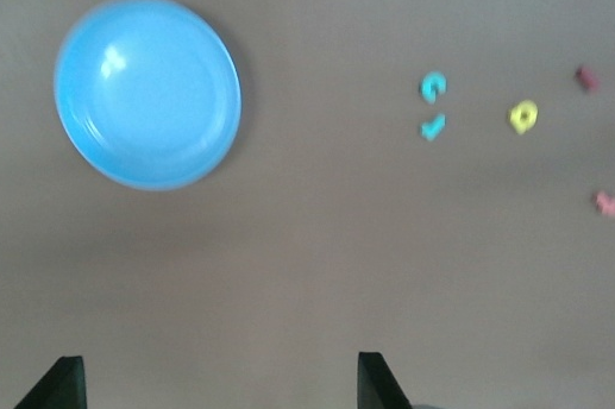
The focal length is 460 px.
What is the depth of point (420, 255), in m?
0.56
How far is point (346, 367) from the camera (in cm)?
61.4
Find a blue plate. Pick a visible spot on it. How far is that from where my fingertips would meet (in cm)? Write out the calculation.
Where the fingertips would meet: at (224, 364), depth ≈ 16.4 cm
Blue plate: at (148, 93), depth ≈ 50.7 cm
Forward = object depth - fingertip depth = 50.7 - 16.4 = 34.3 cm
Right of the fingertips ≈ -10.6 cm
Down from the fingertips ≈ -16.9 cm
Distance = sqrt(forward^2 + right^2 + down^2) = sqrt(34.3^2 + (-10.6)^2 + (-16.9)^2) = 39.7 cm
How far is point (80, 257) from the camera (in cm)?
57.7
